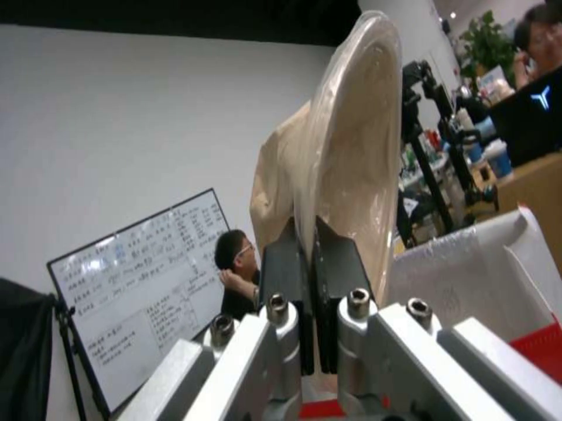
1. checking depth order, the surface at (54, 134) or the bowl at pixel (345, 151) nearer the camera? Answer in a sentence.
Of the surface at (54, 134) and the bowl at pixel (345, 151), the one in front from the camera's view is the bowl at pixel (345, 151).
2. Which object lies further away from the lens, the surface at (231, 39) or the surface at (81, 127)? Answer in a sentence.
Seen from the camera, of the surface at (231, 39) and the surface at (81, 127) the further one is the surface at (231, 39).
3. Which is at less depth: the surface at (264, 64) or the surface at (544, 195)? Answer in a sentence.
In the comparison between the surface at (264, 64) and the surface at (544, 195), the closer to the camera is the surface at (544, 195).
4. Camera-to-surface at (76, 92) range? Answer in a sentence.
From where the picture was taken, the surface at (76, 92) is about 2.54 m away.
5. Tell me the distance between the bowl at pixel (345, 151) and the surface at (147, 238). Answer in a sentence.
As the crow flies, the bowl at pixel (345, 151) to the surface at (147, 238) is 2.62 m.
